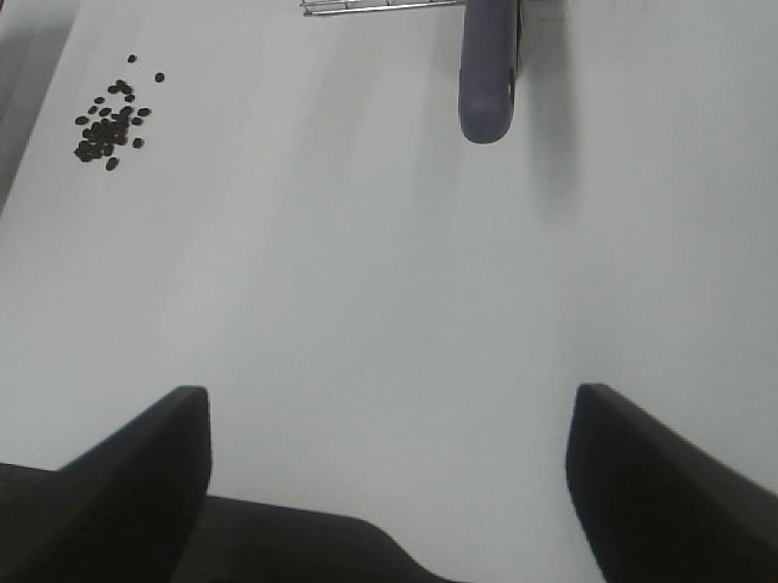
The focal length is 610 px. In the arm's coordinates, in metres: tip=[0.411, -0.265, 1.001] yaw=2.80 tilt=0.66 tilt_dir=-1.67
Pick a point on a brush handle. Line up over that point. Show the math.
Brush handle: pixel (489, 73)
Going straight down, the gripper lands at: (459, 438)
Gap right in the image ≈ 0.027 m
Gap up in the image ≈ 0.176 m
Image right, in the arm's axes = (cos(yaw), sin(yaw)) = (cos(2.80), sin(2.80)) = (-0.942, 0.335)
Image up, in the arm's axes = (-sin(yaw), cos(yaw)) = (-0.335, -0.942)
Move = gap right * image right + gap up * image up = 0.027 * (-0.942, 0.335) + 0.176 * (-0.335, -0.942) = (-0.084, -0.157) m
Target = tip + move = (0.411, -0.265) + (-0.084, -0.157) = (0.327, -0.422) m
Length of the move = sqrt((-0.084)^2 + (-0.157)^2) = 0.178 m
Lined up before the move (within 0.02 m)? 0.178 >= 0.02, so no
